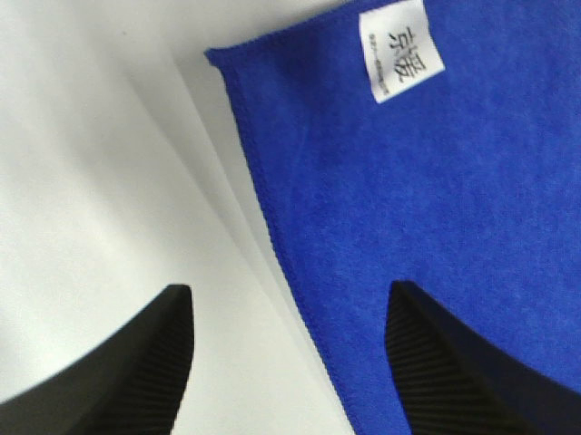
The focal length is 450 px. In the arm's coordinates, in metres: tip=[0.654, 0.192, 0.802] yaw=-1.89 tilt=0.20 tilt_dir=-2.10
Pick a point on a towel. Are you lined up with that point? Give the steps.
Towel: at (436, 227)
Where the gripper would land: (253, 208)
Offset right in the image ≈ 0.083 m
Offset up in the image ≈ -0.014 m
Image right, in the arm's axes = (cos(yaw), sin(yaw)) = (cos(-1.89), sin(-1.89)) = (-0.314, -0.949)
Image up, in the arm's axes = (-sin(yaw), cos(yaw)) = (0.949, -0.314)
Move = offset right × image right + offset up × image up = 0.083 × (-0.314, -0.949) + (-0.014) × (0.949, -0.314) = (-0.039, -0.074) m
Goal = tip + move = (0.654, 0.192) + (-0.039, -0.074) = (0.615, 0.118) m
Distance to move = √((-0.039)² + (-0.074)²) = 0.084 m
Lined up (within 0.02 m)? 0.084 ≥ 0.02, so no
